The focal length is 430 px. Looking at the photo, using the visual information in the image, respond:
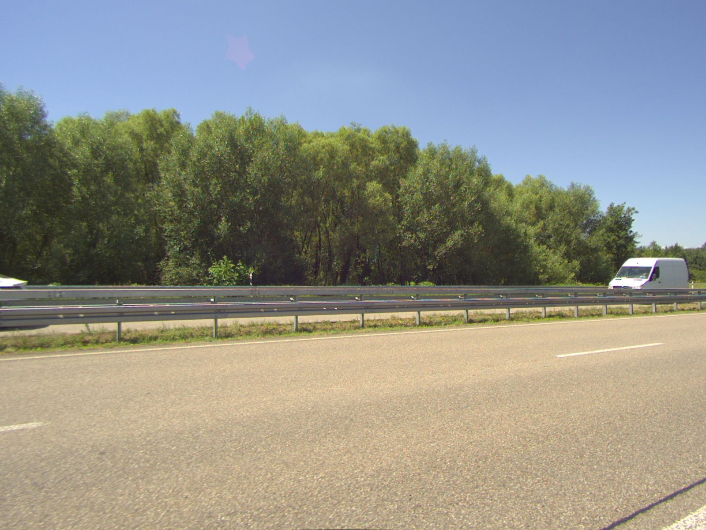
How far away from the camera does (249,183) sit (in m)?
27.6

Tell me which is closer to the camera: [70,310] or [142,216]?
[70,310]

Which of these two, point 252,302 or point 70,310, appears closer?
point 70,310

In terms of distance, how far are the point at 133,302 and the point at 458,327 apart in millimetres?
7871

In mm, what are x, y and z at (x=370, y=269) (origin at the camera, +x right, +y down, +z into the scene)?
(1707, 408, 42290)

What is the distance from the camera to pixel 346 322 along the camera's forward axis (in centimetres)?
1189

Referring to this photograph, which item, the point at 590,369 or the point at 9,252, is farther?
the point at 9,252

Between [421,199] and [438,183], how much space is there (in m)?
1.84

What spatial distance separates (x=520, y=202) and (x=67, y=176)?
46286 millimetres

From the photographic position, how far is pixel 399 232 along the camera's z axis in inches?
1733

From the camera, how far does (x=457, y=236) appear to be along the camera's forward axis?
3442cm

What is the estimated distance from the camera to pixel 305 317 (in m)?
12.9

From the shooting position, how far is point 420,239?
38.2 m

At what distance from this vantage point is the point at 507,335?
33.5 feet

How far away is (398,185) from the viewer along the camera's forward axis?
4536 cm

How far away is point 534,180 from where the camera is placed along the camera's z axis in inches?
2277

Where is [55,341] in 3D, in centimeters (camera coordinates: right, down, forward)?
(-580, 143, 838)

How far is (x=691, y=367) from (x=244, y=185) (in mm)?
25341

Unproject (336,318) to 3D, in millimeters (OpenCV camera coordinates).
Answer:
(-493, 1459, 12406)

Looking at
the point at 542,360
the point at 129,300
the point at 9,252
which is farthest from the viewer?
the point at 9,252

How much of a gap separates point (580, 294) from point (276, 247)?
869 inches

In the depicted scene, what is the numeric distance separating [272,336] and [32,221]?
75.3 ft

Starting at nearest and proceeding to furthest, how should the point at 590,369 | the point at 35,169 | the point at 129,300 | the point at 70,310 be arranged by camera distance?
the point at 590,369 → the point at 70,310 → the point at 129,300 → the point at 35,169
